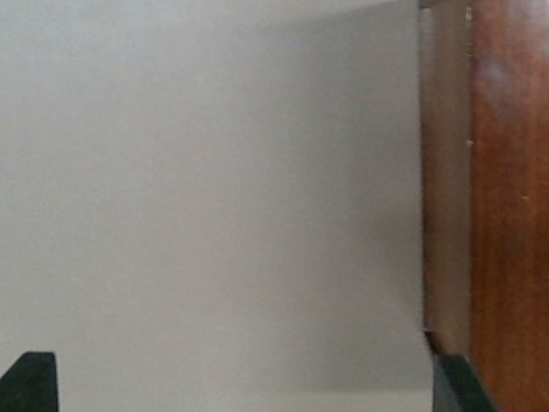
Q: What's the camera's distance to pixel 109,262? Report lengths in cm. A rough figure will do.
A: 69 centimeters
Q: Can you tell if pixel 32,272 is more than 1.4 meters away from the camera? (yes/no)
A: no
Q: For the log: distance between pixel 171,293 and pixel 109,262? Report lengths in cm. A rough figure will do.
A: 7 centimeters
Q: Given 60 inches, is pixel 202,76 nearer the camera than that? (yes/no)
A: yes
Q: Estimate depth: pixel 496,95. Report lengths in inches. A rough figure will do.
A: 16 inches
